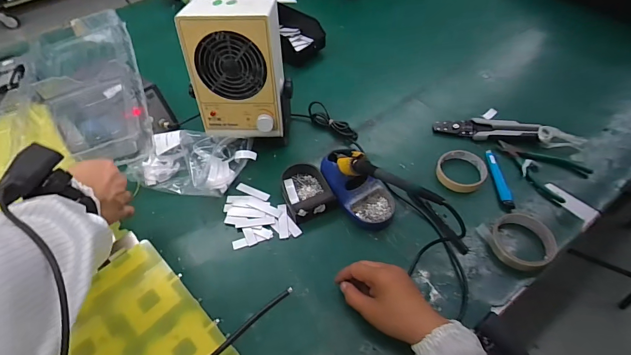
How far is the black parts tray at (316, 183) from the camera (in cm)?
60.8
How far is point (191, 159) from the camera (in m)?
0.602
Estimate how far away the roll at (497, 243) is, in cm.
54.1
